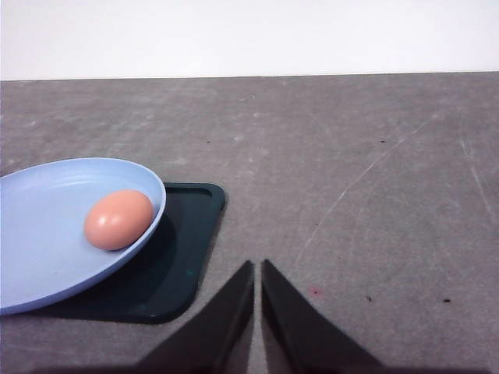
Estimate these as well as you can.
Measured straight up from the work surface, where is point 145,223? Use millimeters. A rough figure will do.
29 mm

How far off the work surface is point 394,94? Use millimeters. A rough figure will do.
0 mm

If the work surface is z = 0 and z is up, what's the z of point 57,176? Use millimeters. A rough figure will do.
22 mm

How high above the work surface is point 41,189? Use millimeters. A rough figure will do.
15 mm

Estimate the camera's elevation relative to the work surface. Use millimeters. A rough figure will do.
210 mm

